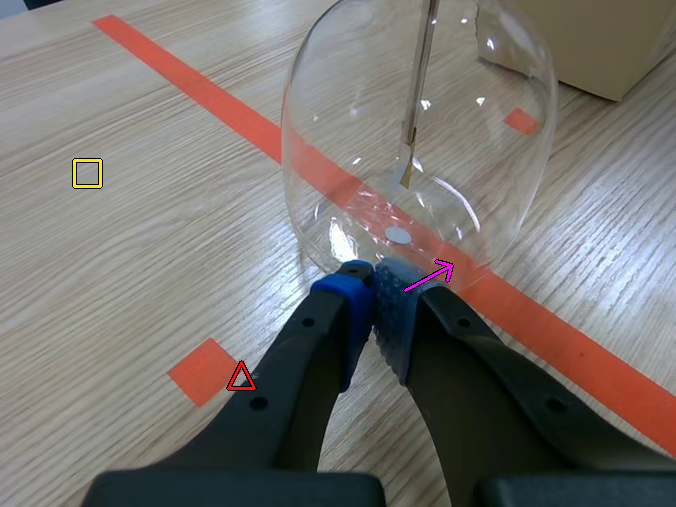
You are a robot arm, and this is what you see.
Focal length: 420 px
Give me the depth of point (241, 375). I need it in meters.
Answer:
The depth is 0.149 metres.
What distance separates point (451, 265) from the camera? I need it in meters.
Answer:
About 0.173 metres.
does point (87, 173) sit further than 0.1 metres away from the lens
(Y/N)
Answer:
Y
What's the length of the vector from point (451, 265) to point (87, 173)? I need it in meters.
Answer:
That's roughly 0.194 metres.
